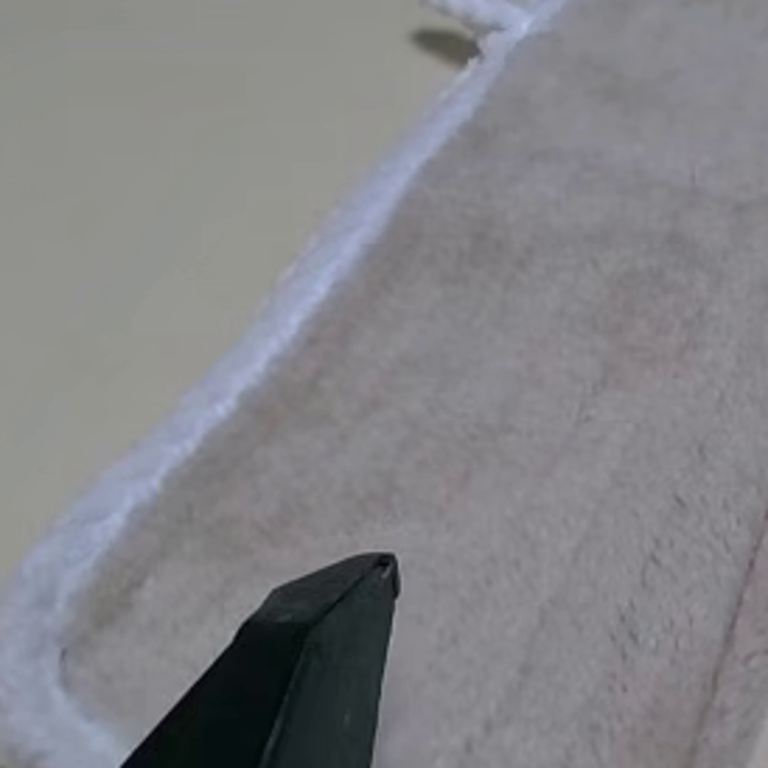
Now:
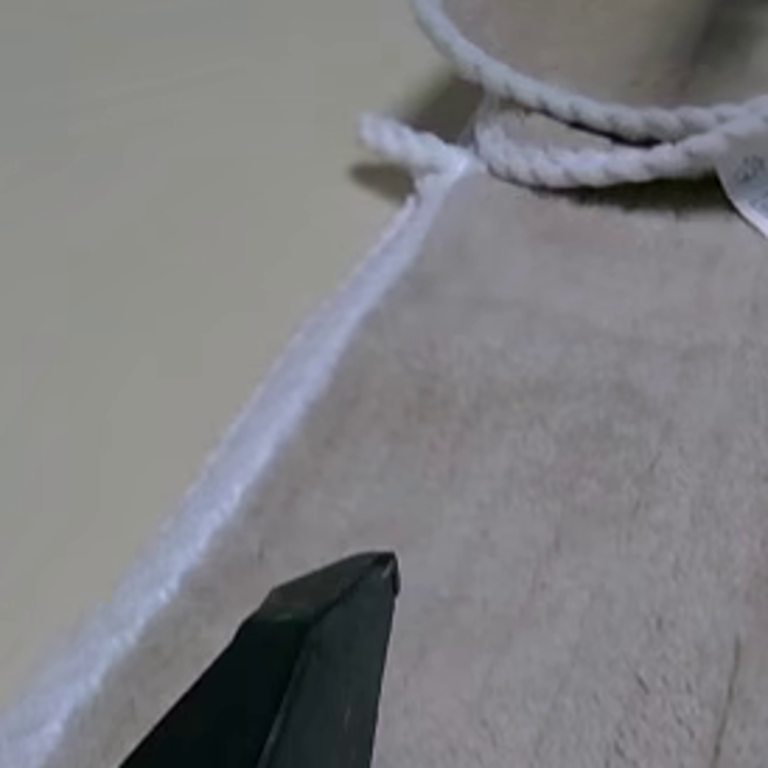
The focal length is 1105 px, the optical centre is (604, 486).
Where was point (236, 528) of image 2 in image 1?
[293, 355]
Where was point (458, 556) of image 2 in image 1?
[506, 384]
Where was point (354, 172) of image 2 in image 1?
[416, 37]
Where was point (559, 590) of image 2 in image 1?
[603, 416]
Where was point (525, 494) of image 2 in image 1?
[574, 330]
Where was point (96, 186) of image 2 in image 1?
[165, 44]
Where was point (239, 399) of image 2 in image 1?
[299, 240]
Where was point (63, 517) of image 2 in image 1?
[128, 343]
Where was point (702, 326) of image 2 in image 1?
[758, 179]
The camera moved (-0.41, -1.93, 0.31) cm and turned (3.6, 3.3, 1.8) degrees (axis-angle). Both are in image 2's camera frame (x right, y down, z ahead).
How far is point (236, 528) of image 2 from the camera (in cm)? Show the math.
In image 1: (293, 355)
Lens distortion: small
With the camera's turn undone = (293, 355) rotated by (-3.6, -3.3, -1.8) degrees = (222, 434)
Shift in y = 434 - 528 = -94 px
Pixels from centre = 434 - 486 = -52 px
Depth = (focal length * move down - pixels from centre * move ahead) / shift = (1105 * (-1.93) - (-52) * 0.31) / (-94) = (-2132.65 - (-16.12)) / (-94) = -2116.53 / (-94) = 22.5 cm
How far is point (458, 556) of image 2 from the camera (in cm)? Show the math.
In image 1: (506, 384)
Lens distortion: small
With the camera's turn undone = (506, 384) rotated by (-3.6, -3.3, -1.8) degrees = (440, 457)
Shift in y = 457 - 556 = -99 px
Pixels from centre = 457 - 486 = -29 px
Depth = (focal length * move down - pixels from centre * move ahead) / shift = (1105 * (-1.93) - (-29) * 0.31) / (-99) = (-2132.65 - (-8.99)) / (-99) = -2123.66 / (-99) = 21.5 cm
